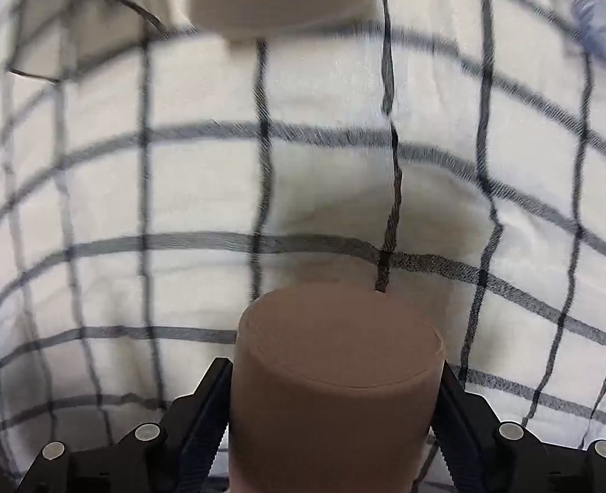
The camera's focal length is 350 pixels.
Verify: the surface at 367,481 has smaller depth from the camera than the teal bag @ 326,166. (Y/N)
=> no teal bag in this image
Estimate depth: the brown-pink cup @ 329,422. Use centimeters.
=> 7.0 centimeters
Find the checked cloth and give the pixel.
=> 267,203
